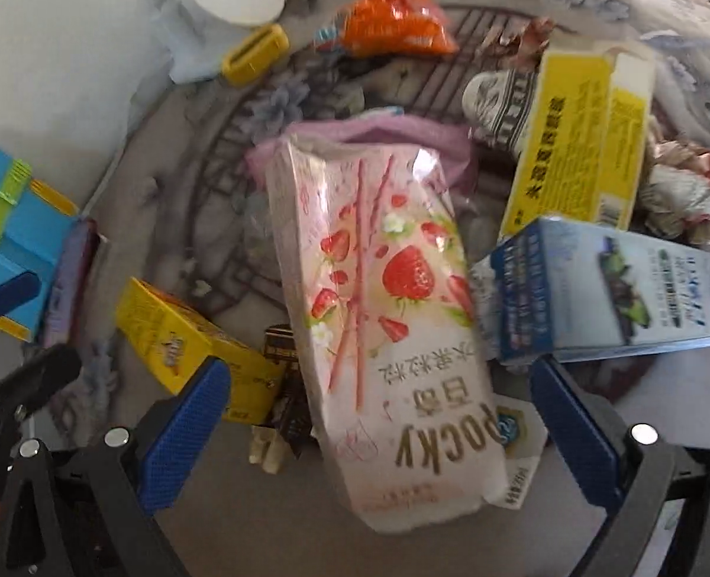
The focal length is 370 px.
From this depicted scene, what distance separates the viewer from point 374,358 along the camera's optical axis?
124 mm

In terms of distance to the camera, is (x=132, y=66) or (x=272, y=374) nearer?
(x=272, y=374)

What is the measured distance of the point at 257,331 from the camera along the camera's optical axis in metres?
0.249

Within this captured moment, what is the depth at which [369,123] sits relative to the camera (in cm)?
20.2

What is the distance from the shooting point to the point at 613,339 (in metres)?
0.102

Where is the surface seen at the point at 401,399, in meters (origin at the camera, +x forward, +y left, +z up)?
(0.117, -0.015, -0.037)

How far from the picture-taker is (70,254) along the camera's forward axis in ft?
1.079

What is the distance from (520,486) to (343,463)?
0.278ft

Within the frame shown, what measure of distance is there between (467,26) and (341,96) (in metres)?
0.152

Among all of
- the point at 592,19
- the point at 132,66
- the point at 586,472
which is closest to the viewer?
the point at 586,472

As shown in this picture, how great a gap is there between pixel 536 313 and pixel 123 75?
585mm

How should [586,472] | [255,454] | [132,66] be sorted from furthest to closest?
[132,66], [255,454], [586,472]

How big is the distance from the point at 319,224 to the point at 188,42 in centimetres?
44.6

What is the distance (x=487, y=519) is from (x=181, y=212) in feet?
1.146

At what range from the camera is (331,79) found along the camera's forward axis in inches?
12.21

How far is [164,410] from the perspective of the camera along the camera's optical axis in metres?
0.083

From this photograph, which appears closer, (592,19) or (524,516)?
(524,516)

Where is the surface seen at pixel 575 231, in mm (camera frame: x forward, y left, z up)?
(110, -78, 19)

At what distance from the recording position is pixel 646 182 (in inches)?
5.76

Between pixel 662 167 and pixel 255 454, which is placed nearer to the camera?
pixel 662 167

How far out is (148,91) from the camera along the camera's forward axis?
430 mm

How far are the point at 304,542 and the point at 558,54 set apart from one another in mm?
326

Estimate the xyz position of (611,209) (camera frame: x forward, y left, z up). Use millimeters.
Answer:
(152, -133, 38)
